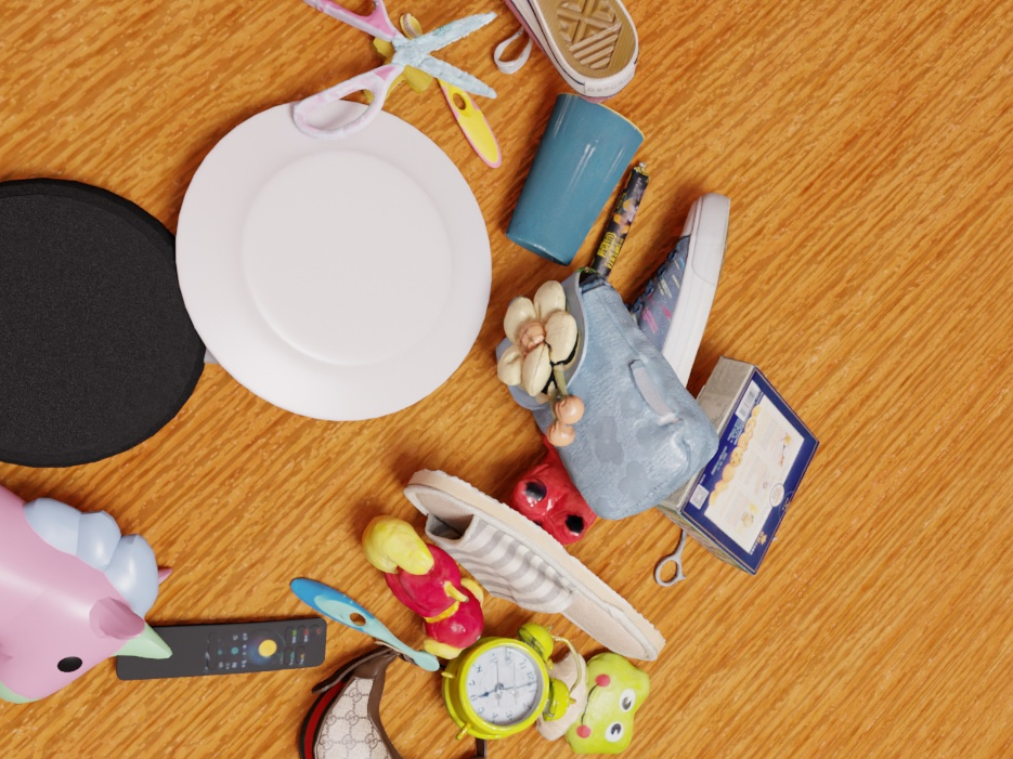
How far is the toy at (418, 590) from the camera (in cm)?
78.2
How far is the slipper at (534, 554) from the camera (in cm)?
81.0
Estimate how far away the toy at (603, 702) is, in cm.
87.4
